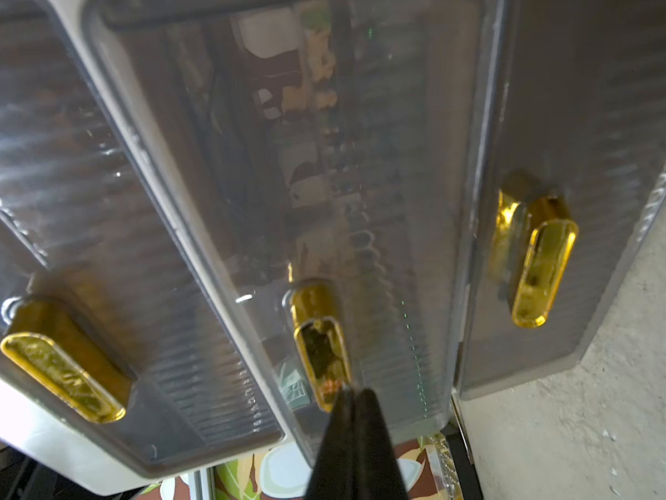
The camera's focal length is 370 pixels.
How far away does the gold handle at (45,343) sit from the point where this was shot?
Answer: 9 cm, roughly.
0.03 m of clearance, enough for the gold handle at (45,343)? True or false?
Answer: True.
